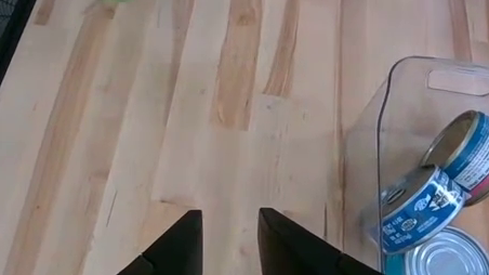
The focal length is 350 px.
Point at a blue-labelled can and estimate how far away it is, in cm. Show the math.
Pixel: (423, 201)
Opposite edges: (377, 243), (448, 176)
Apparent span = √((448 − 377)² + (243 − 176)²) = 98 px
Physical span ≈ 7.7 cm
Distance from the camera = focal length × physical span ÷ apparent span = 350 × 7.7 ÷ 98 = 27.5 cm
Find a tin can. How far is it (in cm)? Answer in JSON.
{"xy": [478, 148], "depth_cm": 29.5}
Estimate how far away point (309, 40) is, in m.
0.42
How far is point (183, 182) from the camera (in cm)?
35.6
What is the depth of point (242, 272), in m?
0.33
